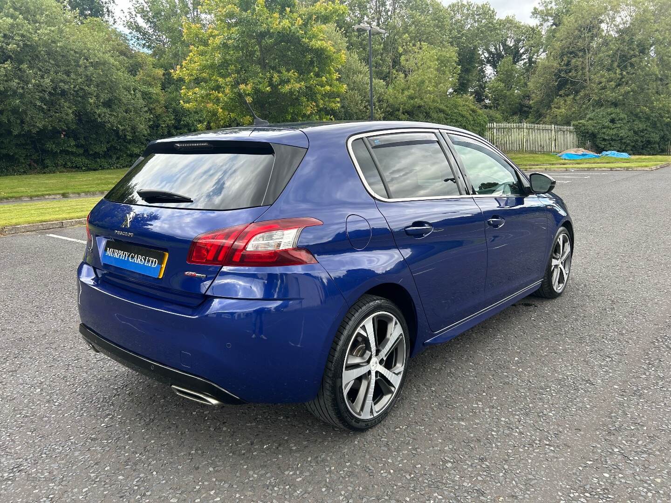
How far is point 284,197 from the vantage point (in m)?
2.49

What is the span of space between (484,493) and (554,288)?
10.1 ft

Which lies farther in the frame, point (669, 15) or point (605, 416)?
point (669, 15)

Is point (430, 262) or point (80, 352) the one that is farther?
point (80, 352)

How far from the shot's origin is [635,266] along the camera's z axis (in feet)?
19.8

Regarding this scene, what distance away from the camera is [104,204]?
3.05 m

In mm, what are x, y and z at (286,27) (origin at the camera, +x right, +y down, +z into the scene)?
(-2154, -9832, 22422)

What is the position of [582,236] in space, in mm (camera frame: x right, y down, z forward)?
(3810, -227, 7902)

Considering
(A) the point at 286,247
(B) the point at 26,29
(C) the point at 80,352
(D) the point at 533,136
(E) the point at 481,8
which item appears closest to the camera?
(A) the point at 286,247

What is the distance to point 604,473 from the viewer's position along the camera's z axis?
91.8 inches

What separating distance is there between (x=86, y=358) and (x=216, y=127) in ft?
81.0

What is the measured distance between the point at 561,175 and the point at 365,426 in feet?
67.7

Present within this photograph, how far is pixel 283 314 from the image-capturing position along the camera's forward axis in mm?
2299

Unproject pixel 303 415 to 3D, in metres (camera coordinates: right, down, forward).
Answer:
(-0.19, 0.95, 2.96)

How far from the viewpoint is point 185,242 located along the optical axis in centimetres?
241

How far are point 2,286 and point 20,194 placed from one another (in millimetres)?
14216

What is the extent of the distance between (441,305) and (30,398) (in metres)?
2.62

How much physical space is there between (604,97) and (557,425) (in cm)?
4429

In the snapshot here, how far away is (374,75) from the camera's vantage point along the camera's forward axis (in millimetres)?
44875

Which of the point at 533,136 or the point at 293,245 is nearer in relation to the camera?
the point at 293,245

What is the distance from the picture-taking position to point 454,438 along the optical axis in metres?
2.66

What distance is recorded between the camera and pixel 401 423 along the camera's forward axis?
2.84 meters

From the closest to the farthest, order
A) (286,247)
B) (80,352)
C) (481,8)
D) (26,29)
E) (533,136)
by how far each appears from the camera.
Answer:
(286,247), (80,352), (26,29), (533,136), (481,8)
